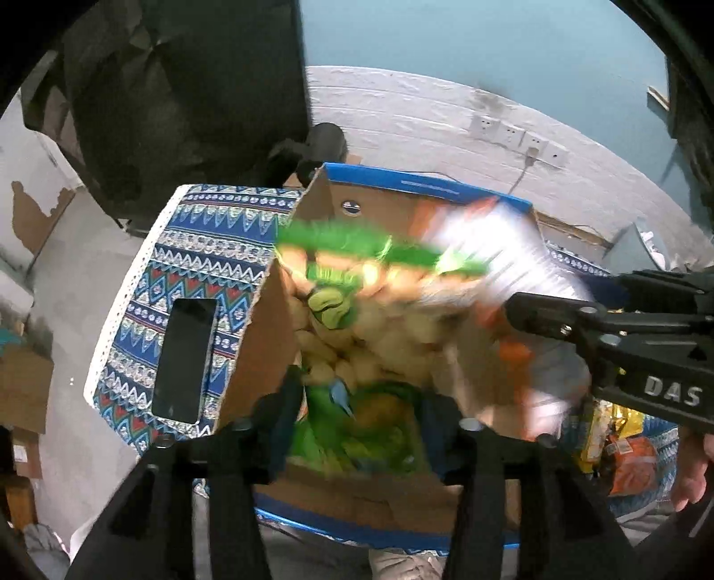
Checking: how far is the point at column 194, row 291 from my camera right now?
13 inches.
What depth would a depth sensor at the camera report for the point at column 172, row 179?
Estimated at 16 inches.
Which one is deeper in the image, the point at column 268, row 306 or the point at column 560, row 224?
The point at column 560, row 224 sits farther back.
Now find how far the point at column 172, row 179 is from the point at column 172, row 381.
Close to 16 inches.
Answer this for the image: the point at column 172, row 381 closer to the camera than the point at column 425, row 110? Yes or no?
yes
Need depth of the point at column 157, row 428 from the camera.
Close to 9 inches.
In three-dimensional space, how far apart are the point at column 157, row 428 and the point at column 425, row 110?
The distance is about 36 inches.
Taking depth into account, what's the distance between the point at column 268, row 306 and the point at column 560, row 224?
Just about 44 inches.
